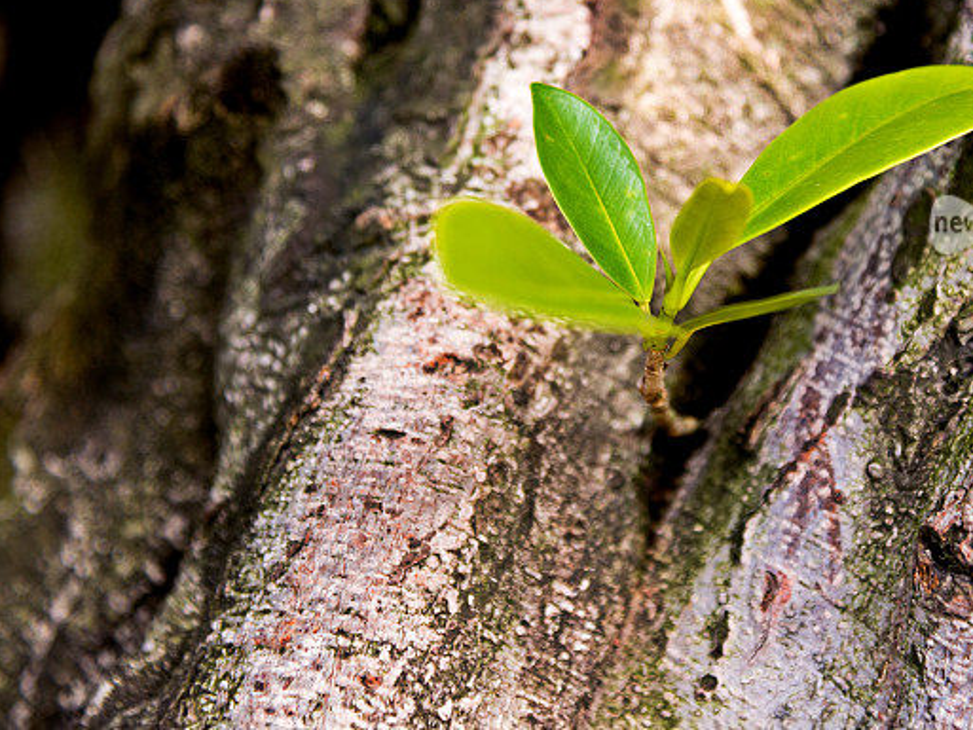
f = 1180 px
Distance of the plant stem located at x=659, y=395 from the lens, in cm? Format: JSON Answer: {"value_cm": 24.7}
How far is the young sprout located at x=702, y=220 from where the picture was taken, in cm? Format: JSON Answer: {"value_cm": 20.8}
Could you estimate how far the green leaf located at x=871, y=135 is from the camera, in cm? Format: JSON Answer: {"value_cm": 21.7}
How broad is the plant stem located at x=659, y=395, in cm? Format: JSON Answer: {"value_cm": 0.4}
